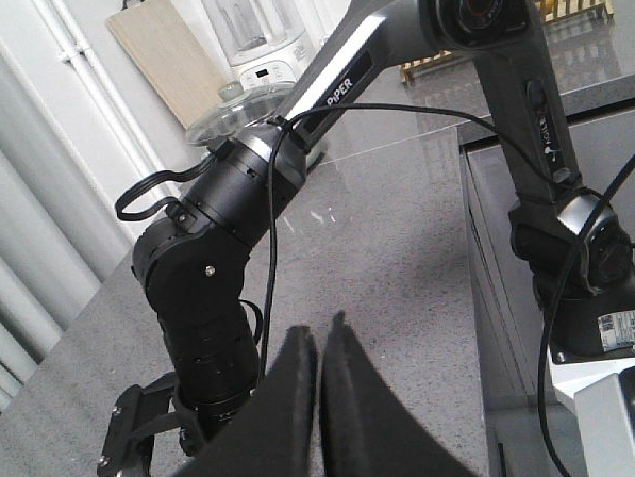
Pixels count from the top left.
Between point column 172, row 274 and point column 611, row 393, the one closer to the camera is point column 172, row 274.
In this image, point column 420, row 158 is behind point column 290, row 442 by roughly 0.770 m.
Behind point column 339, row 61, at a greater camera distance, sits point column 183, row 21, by 0.951 m.
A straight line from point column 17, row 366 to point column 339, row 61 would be 0.680 m long.
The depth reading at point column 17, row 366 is 0.762 m.
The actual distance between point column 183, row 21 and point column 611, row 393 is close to 1.234 m.
